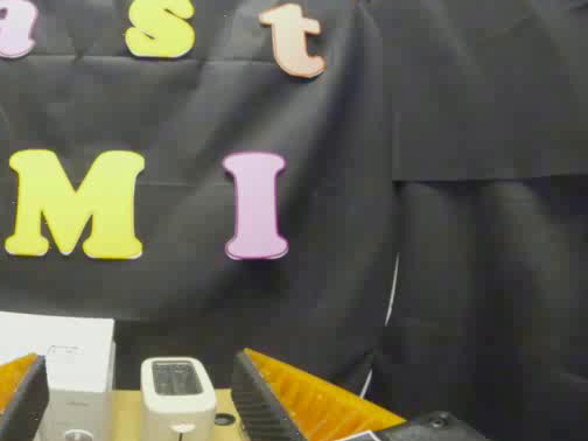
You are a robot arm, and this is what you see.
Q1. Check which of the spot at pixel (167,405) and the spot at pixel (95,179) is farther from the camera.
[A] the spot at pixel (95,179)
[B] the spot at pixel (167,405)
A1. [A]

Q2. From where this photo was taken, how far away is the spot at pixel (163,56)?
[A] 0.527 meters
[B] 1.500 meters
[C] 2.531 meters
[D] 0.889 meters
A2. [D]

Q3. When you look at this picture and think about how far things are from the camera, which would you say is nearer, the spot at pixel (222,170) or the spot at pixel (365,165)?
[A] the spot at pixel (365,165)
[B] the spot at pixel (222,170)
A3. [B]

Q4. So how far away from us is the spot at pixel (32,8) in this picture?
[A] 0.442 meters
[B] 0.705 meters
[C] 1.125 meters
[D] 1.795 meters
A4. [B]

Q5. What's the straight distance from the spot at pixel (365,165) over to the spot at pixel (95,179)?
[A] 1.593 meters
[B] 3.292 meters
[C] 6.804 meters
[D] 0.771 meters
A5. [D]

Q6. Find the real distance, not the image one, between the spot at pixel (14,39) and the spot at pixel (32,8).
[A] 0.060 meters
[B] 0.130 meters
A6. [B]

Q7. Looking at this photo, what's the depth of the spot at pixel (14,39)?
[A] 0.317 meters
[B] 0.691 meters
A7. [B]

